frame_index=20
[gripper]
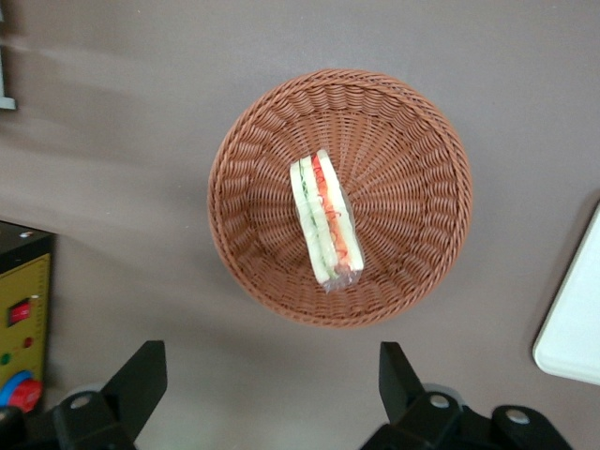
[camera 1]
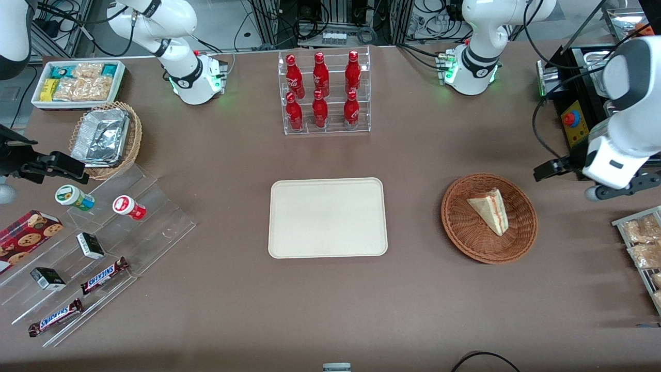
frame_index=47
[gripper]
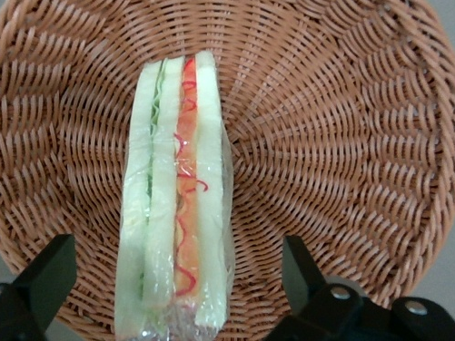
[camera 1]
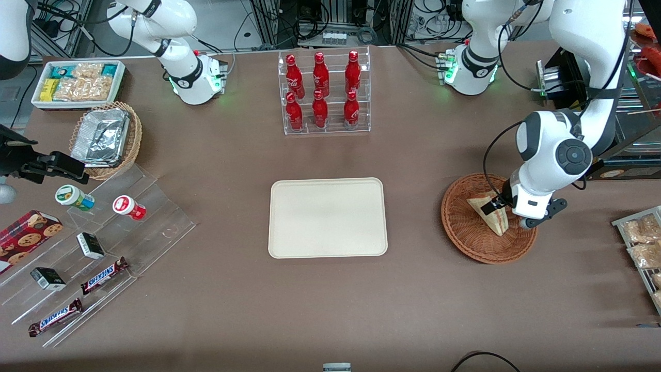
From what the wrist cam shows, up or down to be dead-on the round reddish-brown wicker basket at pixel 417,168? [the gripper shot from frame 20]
up
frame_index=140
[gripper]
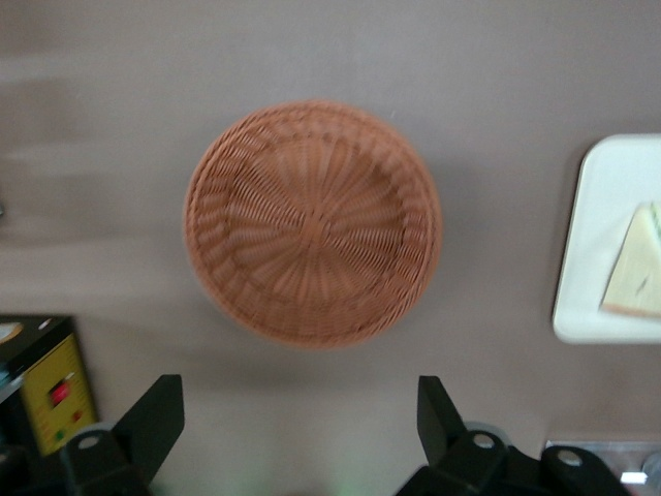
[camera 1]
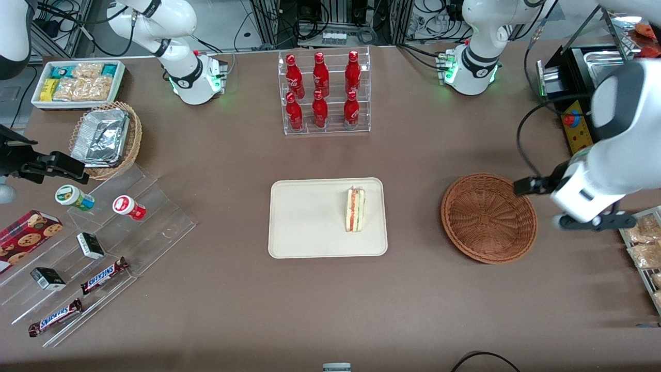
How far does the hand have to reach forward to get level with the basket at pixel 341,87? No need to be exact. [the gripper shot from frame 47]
~80 mm
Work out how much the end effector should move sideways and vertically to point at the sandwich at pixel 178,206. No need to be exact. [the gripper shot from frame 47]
left 2 mm and up 15 mm
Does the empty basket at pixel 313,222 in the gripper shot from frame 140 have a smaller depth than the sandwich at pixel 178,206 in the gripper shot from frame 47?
no
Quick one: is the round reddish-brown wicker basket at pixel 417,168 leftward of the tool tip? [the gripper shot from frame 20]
no
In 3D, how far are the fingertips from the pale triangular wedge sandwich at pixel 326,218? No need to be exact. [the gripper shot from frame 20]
~219 mm
